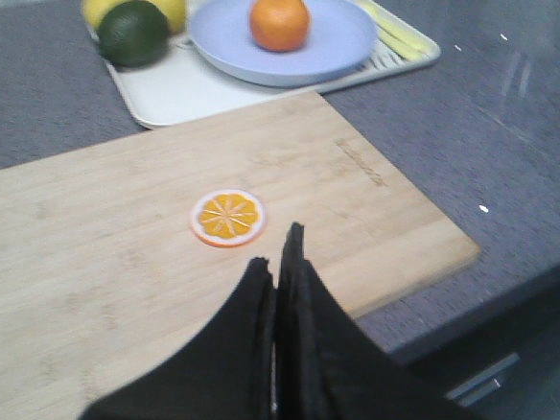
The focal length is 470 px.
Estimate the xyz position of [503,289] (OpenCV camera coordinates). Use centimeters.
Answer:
(16.1, 5.7, 34.3)

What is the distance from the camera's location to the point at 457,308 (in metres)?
0.33

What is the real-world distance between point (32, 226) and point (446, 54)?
497mm

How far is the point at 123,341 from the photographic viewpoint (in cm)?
29.5

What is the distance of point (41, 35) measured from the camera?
591mm

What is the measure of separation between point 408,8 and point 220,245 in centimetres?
51.6

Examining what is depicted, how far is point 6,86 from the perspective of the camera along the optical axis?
0.51 m

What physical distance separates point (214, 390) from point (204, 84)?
0.49 meters

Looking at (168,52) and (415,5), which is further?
(415,5)

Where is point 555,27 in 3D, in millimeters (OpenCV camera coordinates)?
(380, -252, 637)

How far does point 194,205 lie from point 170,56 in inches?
10.57

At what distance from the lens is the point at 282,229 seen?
1.187ft

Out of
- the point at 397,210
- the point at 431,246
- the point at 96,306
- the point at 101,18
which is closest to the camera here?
the point at 96,306

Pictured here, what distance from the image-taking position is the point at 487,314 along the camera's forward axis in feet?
1.16

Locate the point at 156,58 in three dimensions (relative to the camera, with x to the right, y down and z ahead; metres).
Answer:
(-0.147, -0.182, 0.557)

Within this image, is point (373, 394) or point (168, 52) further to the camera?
point (168, 52)

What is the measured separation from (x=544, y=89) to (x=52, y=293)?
526 mm

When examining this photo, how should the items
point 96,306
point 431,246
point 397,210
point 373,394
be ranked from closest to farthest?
point 373,394
point 96,306
point 431,246
point 397,210

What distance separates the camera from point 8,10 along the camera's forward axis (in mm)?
638

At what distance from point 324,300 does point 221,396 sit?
0.04 meters

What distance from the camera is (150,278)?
1.073 ft

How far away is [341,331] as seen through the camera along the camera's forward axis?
8.7 centimetres

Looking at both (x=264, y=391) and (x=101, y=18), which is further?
(x=101, y=18)
